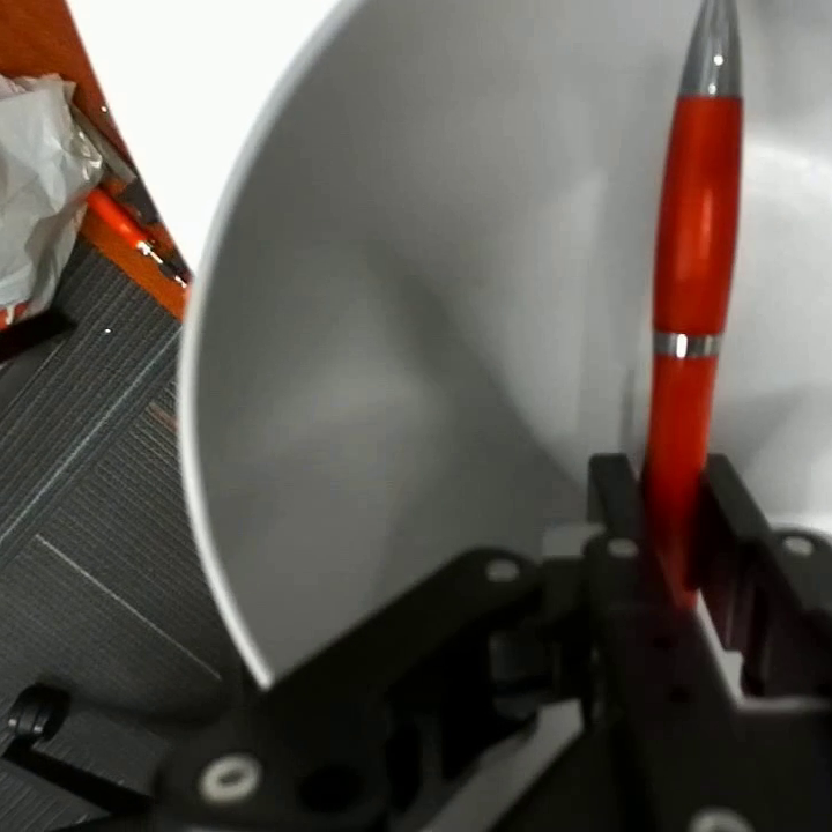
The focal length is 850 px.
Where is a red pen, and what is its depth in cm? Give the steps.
Position in the image: (705, 151)
Endpoints: (653, 297), (727, 305)
Size in pixels = √((727 - 653)² + (305 - 297)²) = 74 px
True size ≈ 1.2 cm
Distance from the camera = focal length × true size / size in pixels = 850 × 1.2 / 74 = 13.8 cm
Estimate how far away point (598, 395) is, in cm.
18.1
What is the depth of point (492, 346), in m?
0.168
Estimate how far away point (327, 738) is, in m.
0.089
